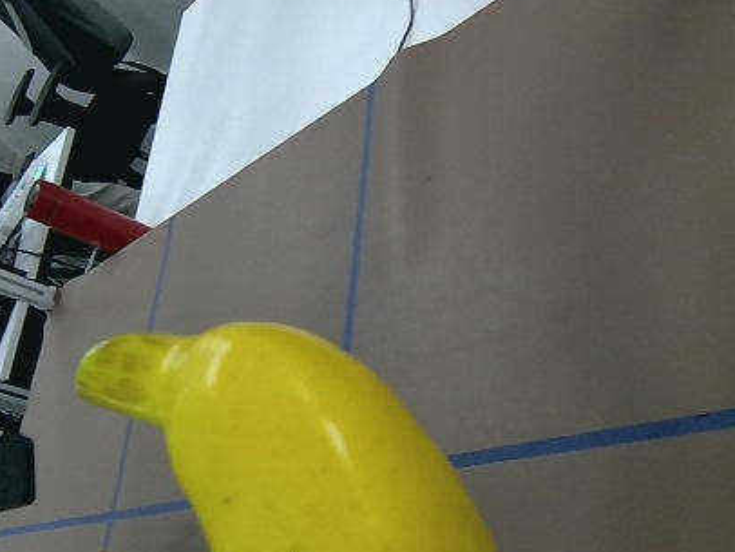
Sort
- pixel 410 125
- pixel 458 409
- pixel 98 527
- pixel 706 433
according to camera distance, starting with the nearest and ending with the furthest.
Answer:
pixel 706 433
pixel 458 409
pixel 410 125
pixel 98 527

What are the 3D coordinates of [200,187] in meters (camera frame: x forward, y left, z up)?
(1.355, 0.272, 0.144)

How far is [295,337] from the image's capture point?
0.155 metres

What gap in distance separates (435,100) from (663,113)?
242 mm

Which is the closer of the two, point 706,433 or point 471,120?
point 706,433

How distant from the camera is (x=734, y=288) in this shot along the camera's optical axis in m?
0.466

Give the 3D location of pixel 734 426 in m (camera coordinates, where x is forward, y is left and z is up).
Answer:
(0.436, -0.189, -0.078)

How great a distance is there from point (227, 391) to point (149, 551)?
0.774m

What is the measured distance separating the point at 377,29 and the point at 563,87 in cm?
52.1

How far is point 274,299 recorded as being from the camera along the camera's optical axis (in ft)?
2.738

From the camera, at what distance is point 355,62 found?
3.644 ft

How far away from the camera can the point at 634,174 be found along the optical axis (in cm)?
54.8

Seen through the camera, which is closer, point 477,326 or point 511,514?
point 511,514

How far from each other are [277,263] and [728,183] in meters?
0.474

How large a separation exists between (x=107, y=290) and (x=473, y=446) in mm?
794

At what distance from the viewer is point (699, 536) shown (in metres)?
0.427

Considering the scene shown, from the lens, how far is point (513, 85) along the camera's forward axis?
67.2 cm

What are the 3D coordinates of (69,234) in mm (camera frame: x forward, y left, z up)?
(1259, 454, 64)

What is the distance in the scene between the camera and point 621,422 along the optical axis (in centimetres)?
48.6

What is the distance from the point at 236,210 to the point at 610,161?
1.698ft

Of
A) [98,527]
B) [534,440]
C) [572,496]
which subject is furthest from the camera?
[98,527]

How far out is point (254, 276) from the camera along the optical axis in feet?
2.908

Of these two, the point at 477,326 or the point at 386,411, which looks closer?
the point at 386,411
